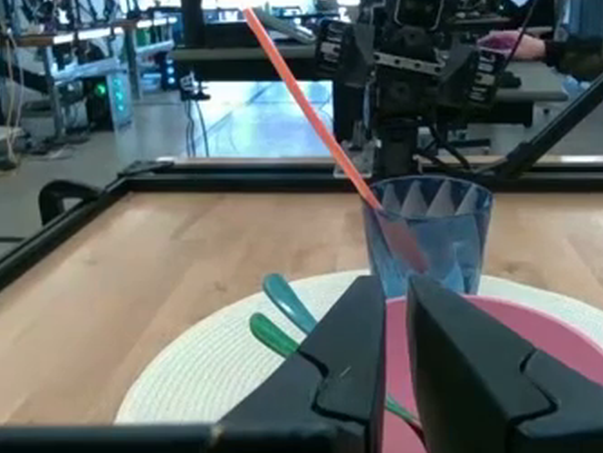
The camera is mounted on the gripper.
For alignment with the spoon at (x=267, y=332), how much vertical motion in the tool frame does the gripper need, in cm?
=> Down by 10.2 cm
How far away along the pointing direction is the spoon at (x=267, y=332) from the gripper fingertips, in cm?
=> 14.2 cm
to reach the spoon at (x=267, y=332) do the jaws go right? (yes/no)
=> No
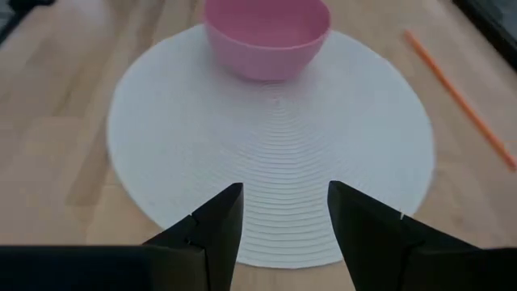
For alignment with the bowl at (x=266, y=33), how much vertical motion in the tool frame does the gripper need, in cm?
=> Up by 7.6 cm
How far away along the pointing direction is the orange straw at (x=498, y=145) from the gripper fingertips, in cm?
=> 18.8 cm
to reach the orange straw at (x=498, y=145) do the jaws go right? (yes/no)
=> Yes
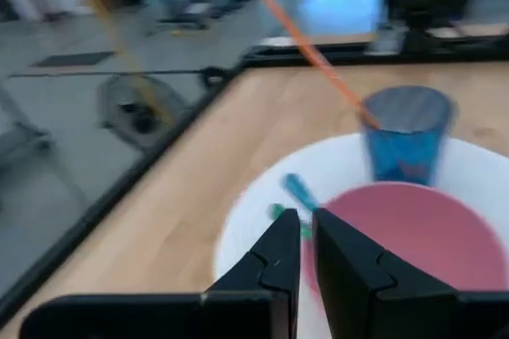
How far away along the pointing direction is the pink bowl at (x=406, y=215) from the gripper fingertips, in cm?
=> 17.1 cm
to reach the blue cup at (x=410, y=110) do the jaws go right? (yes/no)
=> Yes
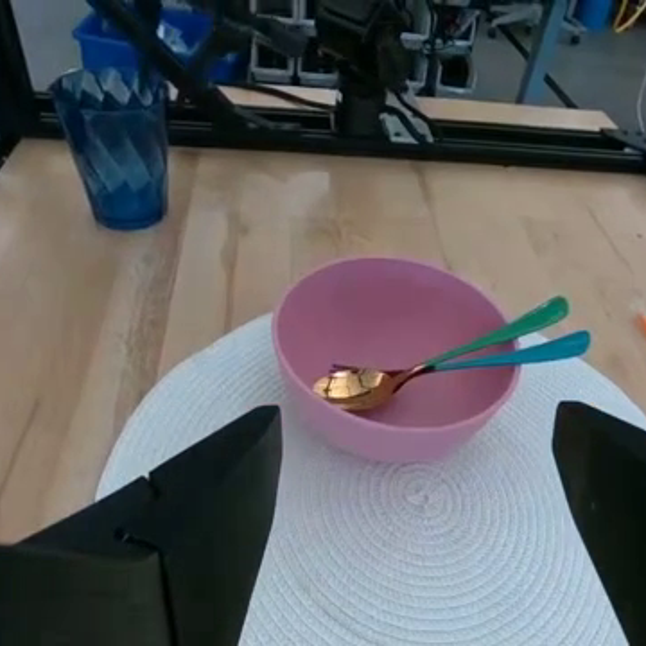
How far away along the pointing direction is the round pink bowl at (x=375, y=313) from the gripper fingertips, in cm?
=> 29.4 cm
